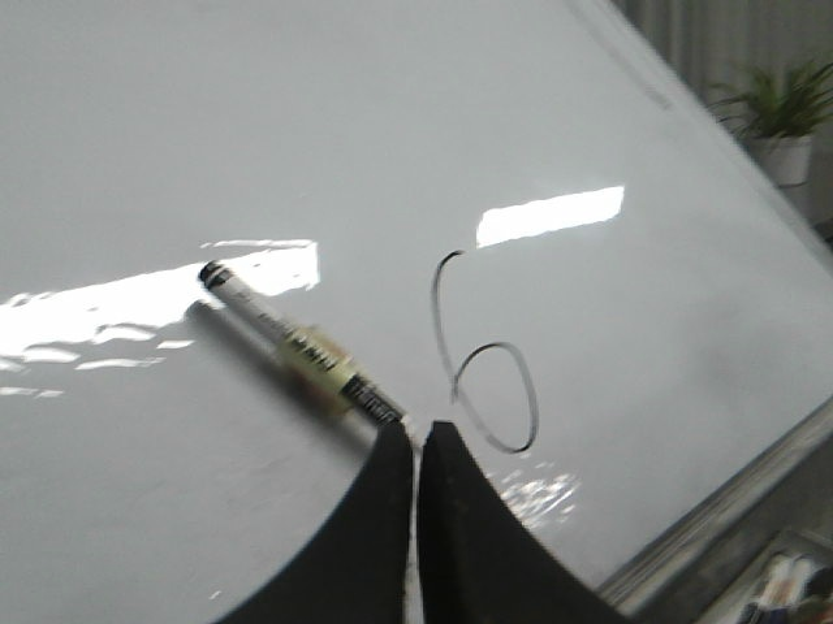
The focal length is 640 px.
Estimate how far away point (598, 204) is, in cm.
48.9
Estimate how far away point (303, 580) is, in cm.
6.8
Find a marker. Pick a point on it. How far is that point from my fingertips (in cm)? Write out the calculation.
Where the fingertips would meet: at (415, 468), depth ≈ 11.6 cm
Marker: at (307, 351), depth ≈ 28.0 cm
Forward = object depth - fingertip depth = 28.0 - 11.6 = 16.4 cm
Right of the fingertips ≈ -4.7 cm
Down from the fingertips ≈ -0.4 cm
Distance = √(forward² + right² + down²) = √(16.4² + (-4.7)² + (-0.4)²) = 17.1 cm
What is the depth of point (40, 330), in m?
0.258
